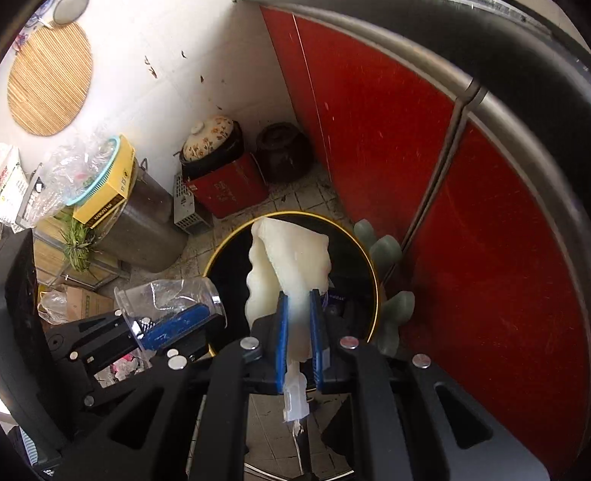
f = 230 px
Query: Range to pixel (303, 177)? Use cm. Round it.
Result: 96 cm or so.
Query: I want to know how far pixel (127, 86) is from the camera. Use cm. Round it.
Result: I'd estimate 53 cm.
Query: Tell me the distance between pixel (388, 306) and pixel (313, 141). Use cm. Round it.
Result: Roughly 65 cm in a straight line.
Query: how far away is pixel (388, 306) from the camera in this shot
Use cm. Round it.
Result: Depth: 32 cm.
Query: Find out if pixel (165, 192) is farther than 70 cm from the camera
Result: Yep.
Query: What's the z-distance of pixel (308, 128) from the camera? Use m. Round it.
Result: Looks like 0.75 m.
